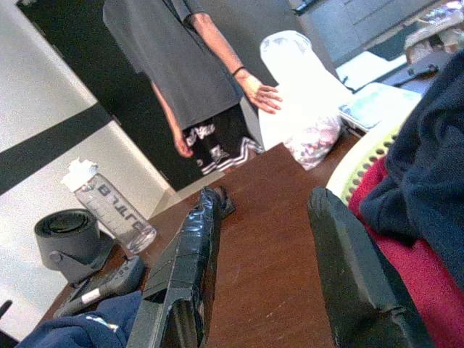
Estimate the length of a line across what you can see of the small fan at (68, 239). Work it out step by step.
Real size ~ 17.9 cm
Opposite edges: (48, 215), (94, 272)
Size in the image = sqrt((94 - 48)**2 + (272 - 215)**2) = 73 px
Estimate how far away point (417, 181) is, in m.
0.167
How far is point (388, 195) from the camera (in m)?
0.189
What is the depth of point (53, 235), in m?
0.661
